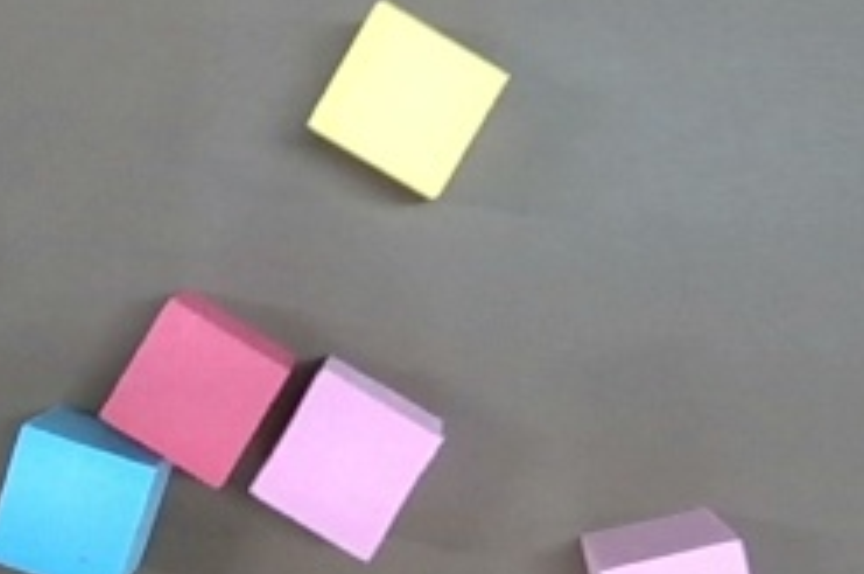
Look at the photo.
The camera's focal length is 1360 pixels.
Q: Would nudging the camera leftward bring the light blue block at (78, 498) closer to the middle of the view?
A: Yes.
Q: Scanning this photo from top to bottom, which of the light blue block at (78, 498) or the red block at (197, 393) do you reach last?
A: The light blue block.
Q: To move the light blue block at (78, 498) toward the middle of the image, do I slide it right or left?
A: Right.
